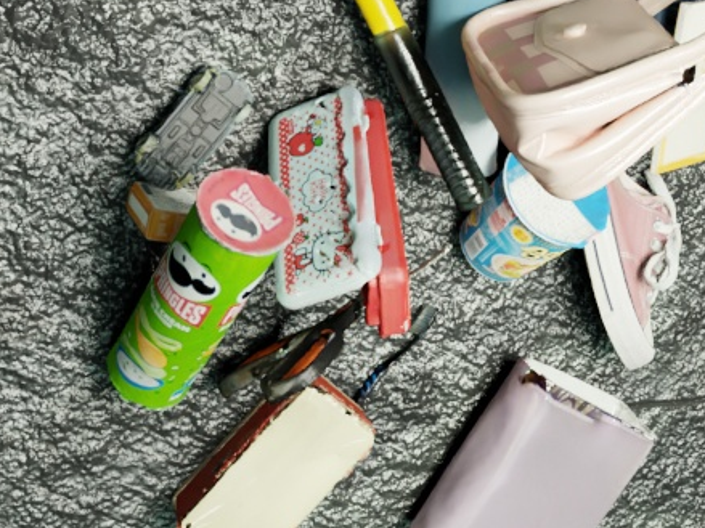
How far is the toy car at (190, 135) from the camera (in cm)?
111.9
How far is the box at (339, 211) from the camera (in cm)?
110.6
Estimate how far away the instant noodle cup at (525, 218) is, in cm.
122.0
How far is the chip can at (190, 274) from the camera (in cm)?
108.0
